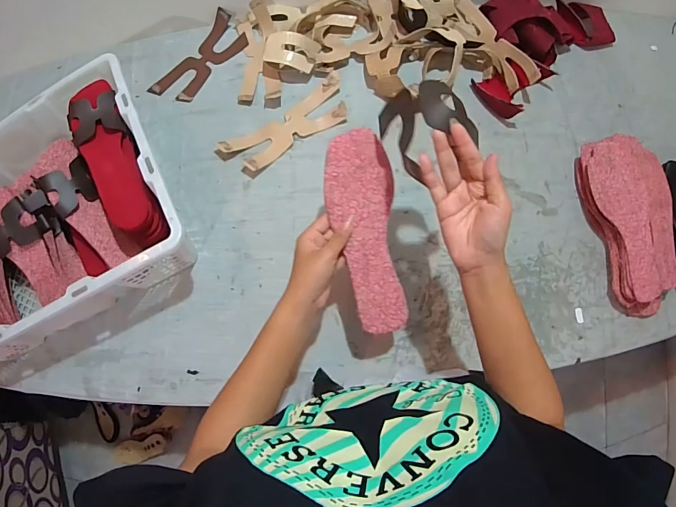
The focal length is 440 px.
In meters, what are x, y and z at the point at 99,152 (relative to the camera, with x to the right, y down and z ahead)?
(-0.328, -0.132, 0.530)

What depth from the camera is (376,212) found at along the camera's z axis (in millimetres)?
515

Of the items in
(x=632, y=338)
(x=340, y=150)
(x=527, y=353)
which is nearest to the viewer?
(x=527, y=353)

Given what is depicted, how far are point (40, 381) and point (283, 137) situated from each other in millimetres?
581

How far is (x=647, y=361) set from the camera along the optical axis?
125.9 cm

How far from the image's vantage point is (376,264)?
20.23 inches

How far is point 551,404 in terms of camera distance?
14.89 inches

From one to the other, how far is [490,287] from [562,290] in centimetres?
31.0

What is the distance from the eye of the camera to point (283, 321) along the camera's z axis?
45.6 cm

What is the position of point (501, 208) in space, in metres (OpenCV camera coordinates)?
(0.148, -0.037, 0.377)

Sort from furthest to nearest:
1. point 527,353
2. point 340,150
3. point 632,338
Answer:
point 632,338, point 340,150, point 527,353

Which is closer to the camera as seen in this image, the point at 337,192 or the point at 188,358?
the point at 337,192

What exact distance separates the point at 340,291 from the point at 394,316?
132 millimetres

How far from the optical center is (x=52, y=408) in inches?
48.51

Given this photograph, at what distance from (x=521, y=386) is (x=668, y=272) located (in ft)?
1.34

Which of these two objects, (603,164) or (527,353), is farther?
(603,164)

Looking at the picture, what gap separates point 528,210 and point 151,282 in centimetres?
59.3

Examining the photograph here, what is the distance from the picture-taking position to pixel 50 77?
2.361 feet

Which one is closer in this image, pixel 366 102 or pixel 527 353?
pixel 527 353

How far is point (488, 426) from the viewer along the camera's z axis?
0.894 feet

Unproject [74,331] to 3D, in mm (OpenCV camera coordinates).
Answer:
(-419, 138, 611)

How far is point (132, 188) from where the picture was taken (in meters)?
0.53

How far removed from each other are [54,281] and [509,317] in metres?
0.62
